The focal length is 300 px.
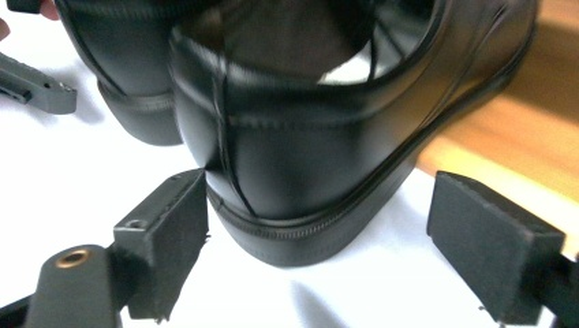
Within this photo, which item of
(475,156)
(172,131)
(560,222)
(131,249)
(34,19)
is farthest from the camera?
(34,19)

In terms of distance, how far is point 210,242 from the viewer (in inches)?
5.84

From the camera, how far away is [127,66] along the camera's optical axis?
0.498ft

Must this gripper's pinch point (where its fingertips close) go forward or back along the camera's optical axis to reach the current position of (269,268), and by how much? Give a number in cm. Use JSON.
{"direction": "forward", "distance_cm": 2.5}

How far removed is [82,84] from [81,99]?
0.070 ft

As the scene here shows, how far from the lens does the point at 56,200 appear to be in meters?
0.177

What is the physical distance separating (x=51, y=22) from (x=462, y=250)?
0.435m

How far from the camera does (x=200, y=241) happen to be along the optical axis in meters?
0.085

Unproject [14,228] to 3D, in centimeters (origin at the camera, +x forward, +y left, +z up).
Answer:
(16.7, 15.6, -3.7)

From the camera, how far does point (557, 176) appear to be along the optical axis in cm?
14.3

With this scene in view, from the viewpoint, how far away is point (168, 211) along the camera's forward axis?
6.7cm

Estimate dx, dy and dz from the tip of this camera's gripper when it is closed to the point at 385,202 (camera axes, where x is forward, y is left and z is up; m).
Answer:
(0.036, -0.040, -0.013)

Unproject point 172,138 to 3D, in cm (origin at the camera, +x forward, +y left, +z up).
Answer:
(18.5, 7.2, 1.6)

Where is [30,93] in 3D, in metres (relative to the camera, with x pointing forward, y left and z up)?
(0.156, 0.137, 0.037)

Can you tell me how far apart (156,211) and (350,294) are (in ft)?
0.308

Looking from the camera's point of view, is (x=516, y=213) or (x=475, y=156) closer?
(x=516, y=213)

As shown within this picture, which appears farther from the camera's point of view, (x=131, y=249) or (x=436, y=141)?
(x=436, y=141)

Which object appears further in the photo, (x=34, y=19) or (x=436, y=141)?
(x=34, y=19)

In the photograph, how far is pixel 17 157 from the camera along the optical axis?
204 mm

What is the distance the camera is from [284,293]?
0.130 metres

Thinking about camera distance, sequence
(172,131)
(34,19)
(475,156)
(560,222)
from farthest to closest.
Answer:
(34,19)
(172,131)
(475,156)
(560,222)

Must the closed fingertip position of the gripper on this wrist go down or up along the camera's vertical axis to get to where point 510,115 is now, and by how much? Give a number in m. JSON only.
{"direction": "up", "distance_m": 0.034}

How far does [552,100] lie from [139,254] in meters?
0.220

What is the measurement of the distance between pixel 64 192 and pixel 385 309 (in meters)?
0.191

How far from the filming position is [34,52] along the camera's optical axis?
0.291m

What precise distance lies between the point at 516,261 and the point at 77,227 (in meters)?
0.194

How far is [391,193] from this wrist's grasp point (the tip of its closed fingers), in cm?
5.5
